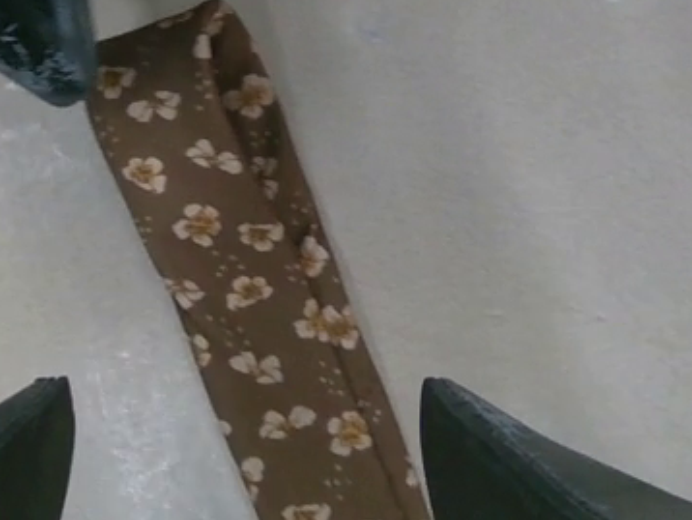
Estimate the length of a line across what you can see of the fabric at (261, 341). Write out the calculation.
Physical size ≈ 3.9 cm
Opposite edges: (200, 365), (349, 307)
Apparent size = √((349 − 200)² + (365 − 307)²) = 160 px
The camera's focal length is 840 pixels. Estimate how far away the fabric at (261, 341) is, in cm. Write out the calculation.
Distance = focal length × physical size / apparent size = 840 × 3.9 / 160 = 20.5 cm
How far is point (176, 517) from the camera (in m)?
0.21
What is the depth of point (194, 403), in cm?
21.6
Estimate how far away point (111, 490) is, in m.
0.22
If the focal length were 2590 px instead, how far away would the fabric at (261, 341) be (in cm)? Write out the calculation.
Distance = focal length × physical size / apparent size = 2590 × 3.9 / 160 = 63.1 cm
